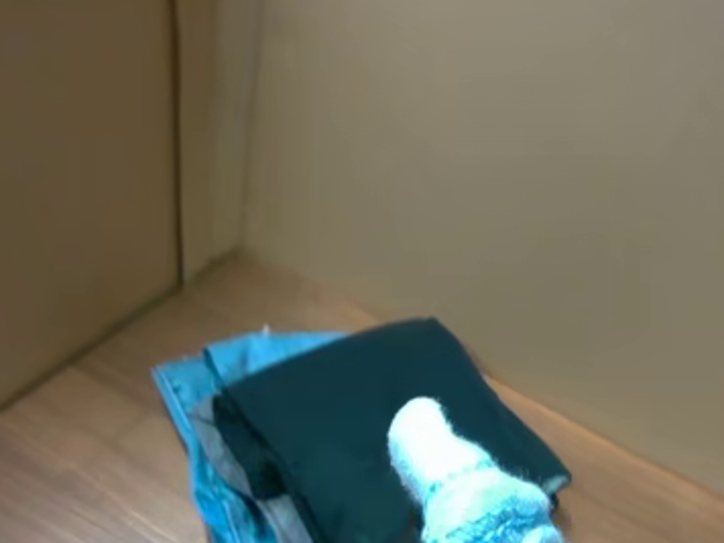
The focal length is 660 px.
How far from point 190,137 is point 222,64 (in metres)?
0.087

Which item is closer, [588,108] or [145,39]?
[588,108]

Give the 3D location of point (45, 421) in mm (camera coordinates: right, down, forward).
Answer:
(-304, 148, 684)

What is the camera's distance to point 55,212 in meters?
0.650

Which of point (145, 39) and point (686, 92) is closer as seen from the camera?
point (686, 92)

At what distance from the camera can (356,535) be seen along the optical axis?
49.2 centimetres

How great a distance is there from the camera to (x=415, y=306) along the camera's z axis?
2.694ft

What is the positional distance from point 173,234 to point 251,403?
31.0 cm

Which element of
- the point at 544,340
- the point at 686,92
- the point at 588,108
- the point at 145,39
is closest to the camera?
the point at 686,92

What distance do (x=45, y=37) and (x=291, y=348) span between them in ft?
1.174

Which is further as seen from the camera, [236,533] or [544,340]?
[544,340]

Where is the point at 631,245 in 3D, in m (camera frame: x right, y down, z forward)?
(0.265, -0.026, 0.622)

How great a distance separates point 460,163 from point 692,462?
433 millimetres

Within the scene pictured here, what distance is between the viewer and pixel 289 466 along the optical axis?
52.7cm

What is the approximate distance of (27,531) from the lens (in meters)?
0.597

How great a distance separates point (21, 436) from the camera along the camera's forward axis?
26.35 inches

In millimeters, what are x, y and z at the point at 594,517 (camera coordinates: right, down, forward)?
(249, 265, 668)

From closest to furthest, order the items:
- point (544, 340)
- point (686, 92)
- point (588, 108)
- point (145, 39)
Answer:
point (686, 92)
point (588, 108)
point (145, 39)
point (544, 340)

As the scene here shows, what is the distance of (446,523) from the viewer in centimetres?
8.2

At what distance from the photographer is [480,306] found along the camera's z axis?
76.5 cm

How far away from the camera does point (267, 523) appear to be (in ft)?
1.895

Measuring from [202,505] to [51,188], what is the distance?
0.311 meters

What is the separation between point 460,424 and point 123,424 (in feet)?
1.118
